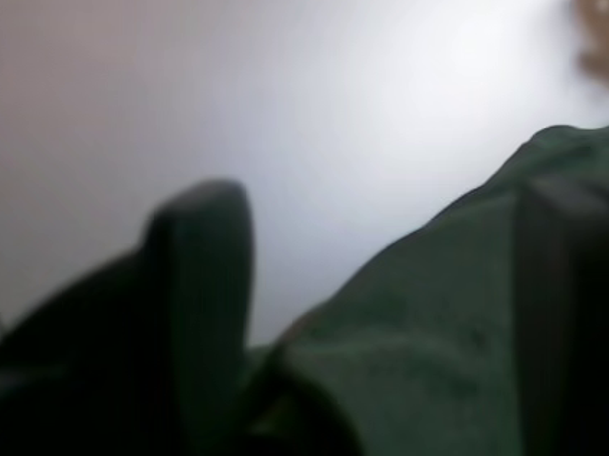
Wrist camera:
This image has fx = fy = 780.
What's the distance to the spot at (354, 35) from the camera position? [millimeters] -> 323 millimeters
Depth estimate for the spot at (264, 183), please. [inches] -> 10.6 inches
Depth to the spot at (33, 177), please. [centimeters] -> 22.7 centimeters
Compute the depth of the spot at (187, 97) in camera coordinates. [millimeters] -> 267 millimeters
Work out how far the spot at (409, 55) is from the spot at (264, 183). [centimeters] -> 10.7 centimeters
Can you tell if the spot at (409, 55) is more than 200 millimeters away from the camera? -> yes
